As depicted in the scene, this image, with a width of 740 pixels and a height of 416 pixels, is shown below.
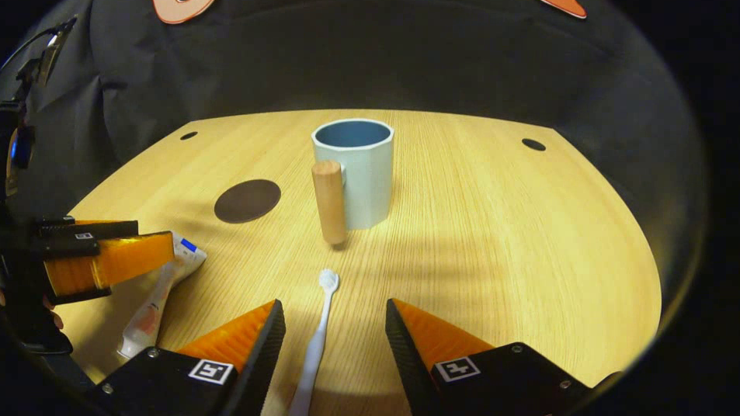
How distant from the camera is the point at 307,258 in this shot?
0.212 m

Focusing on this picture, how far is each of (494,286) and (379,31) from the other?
548mm

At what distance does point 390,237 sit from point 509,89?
0.532 m

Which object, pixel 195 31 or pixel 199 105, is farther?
pixel 199 105

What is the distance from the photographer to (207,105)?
518mm

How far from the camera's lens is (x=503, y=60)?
1.384 feet

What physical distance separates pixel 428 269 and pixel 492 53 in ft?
1.833

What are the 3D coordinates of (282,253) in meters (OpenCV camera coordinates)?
(-0.080, 0.049, 0.216)

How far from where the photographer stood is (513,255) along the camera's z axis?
0.211 m

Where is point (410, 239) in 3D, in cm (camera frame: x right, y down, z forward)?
(3.9, 3.3, 23.1)

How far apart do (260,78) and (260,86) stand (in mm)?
23

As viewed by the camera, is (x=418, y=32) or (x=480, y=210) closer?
(x=480, y=210)

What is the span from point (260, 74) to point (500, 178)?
1.839 ft

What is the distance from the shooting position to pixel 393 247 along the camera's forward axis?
0.732ft

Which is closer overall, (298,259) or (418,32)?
(298,259)

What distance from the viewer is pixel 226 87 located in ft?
1.600

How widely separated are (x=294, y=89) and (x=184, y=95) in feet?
1.133

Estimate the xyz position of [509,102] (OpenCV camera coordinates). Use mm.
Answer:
(358, -284, 490)

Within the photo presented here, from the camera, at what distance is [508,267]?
0.201 meters

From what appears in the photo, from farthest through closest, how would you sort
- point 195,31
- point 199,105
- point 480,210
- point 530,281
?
point 199,105 → point 195,31 → point 480,210 → point 530,281

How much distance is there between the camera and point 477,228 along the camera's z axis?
0.240 meters

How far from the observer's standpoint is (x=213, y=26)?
1.133 feet

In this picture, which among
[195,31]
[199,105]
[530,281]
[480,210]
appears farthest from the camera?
[199,105]
